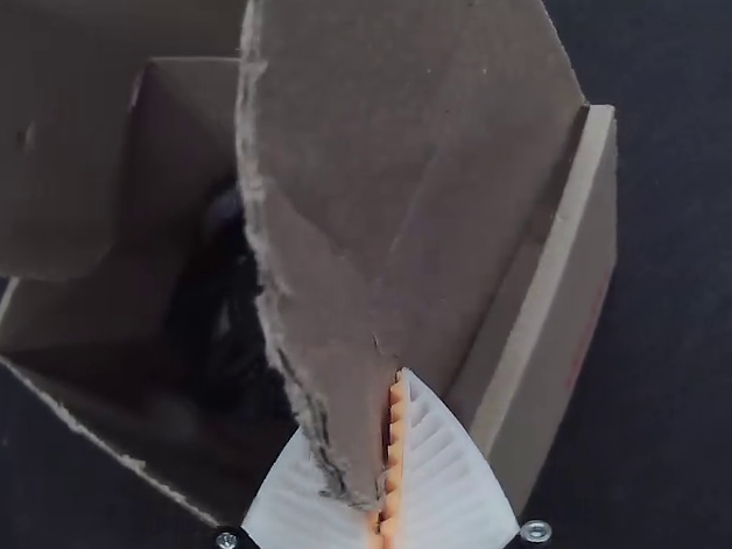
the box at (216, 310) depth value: 26.7 centimeters.
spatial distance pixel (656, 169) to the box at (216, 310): 19.4 centimeters.
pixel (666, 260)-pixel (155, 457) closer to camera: Pixel (155, 457).
